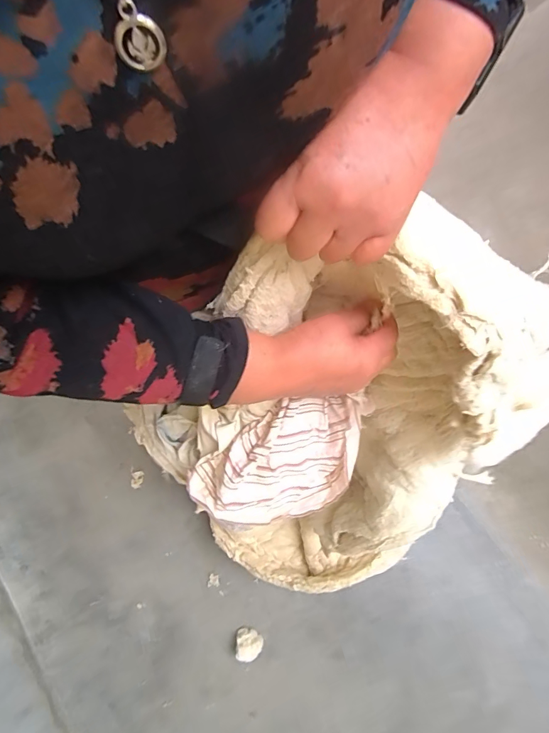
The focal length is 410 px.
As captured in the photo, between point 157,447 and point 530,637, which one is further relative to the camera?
point 530,637

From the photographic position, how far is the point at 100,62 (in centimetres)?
15.3

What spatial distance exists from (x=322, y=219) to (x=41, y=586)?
133.2 cm

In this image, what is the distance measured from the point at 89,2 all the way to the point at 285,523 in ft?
3.312

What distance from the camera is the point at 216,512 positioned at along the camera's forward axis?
50.8cm

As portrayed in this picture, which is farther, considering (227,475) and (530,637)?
(530,637)

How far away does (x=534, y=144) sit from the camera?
5.378 ft

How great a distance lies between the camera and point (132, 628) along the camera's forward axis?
1.086 m

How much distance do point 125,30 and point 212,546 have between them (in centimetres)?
119.7

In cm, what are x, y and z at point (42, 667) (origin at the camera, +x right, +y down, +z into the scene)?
(-60.7, 78.8, 106.6)

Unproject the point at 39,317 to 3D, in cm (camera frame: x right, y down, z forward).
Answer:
(-15.5, -3.2, 27.0)

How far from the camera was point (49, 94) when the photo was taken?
0.502ft

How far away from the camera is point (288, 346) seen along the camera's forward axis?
34.6 cm

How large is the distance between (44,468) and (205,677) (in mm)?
723

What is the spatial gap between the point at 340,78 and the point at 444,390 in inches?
16.85

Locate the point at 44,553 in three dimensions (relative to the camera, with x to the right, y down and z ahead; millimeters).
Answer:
(-659, 535, 1166)

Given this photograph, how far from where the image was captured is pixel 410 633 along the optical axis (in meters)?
1.073

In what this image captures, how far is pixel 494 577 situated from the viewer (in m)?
1.074

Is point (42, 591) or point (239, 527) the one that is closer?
point (239, 527)

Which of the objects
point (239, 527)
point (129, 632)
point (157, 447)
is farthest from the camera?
point (129, 632)

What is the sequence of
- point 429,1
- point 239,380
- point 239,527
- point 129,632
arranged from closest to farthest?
point 429,1, point 239,380, point 239,527, point 129,632

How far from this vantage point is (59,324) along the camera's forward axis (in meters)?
0.276
